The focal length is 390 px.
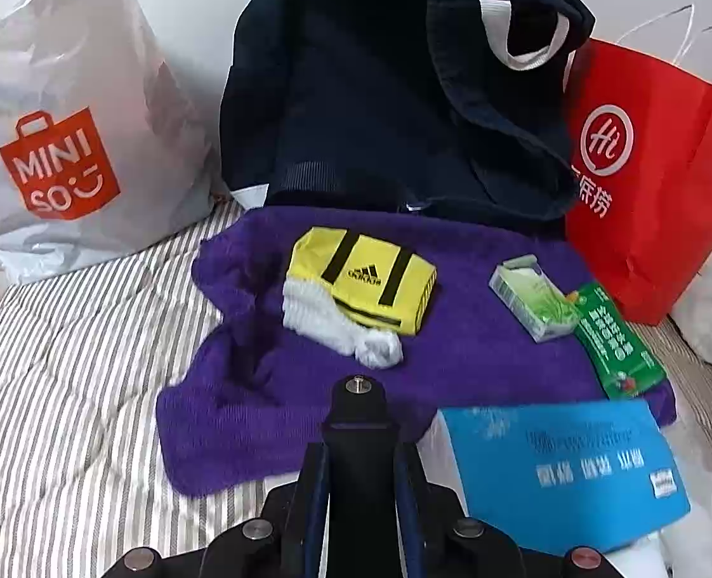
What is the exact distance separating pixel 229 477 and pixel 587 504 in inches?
7.18

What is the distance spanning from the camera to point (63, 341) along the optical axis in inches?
9.39

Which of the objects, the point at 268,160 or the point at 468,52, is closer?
the point at 468,52

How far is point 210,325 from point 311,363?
0.08 m

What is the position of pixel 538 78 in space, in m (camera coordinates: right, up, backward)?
(0.194, 0.240, -0.349)

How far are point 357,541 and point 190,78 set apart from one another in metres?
0.46

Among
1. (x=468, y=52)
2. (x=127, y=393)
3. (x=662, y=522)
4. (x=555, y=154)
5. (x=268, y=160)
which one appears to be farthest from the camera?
(x=268, y=160)

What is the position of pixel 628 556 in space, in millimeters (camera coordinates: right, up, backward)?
(136, -123, -121)

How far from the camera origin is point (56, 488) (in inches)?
6.17

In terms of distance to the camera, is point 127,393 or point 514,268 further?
point 514,268

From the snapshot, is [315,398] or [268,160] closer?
[315,398]

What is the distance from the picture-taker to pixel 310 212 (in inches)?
13.14

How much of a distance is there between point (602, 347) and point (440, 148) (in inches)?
10.14

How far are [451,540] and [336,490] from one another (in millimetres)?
51

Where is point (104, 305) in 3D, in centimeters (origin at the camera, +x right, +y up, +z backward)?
(-20.7, -0.5, -27.4)

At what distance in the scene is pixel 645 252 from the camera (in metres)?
0.30

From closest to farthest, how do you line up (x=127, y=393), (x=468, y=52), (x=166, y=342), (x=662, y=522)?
1. (x=662, y=522)
2. (x=127, y=393)
3. (x=166, y=342)
4. (x=468, y=52)

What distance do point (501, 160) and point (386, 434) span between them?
1.126ft

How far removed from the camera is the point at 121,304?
27.6 centimetres

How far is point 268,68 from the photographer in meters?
0.33

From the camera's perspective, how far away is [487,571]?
0.06 m

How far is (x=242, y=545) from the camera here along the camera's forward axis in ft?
0.22

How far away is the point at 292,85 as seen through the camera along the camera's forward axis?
1.176 feet
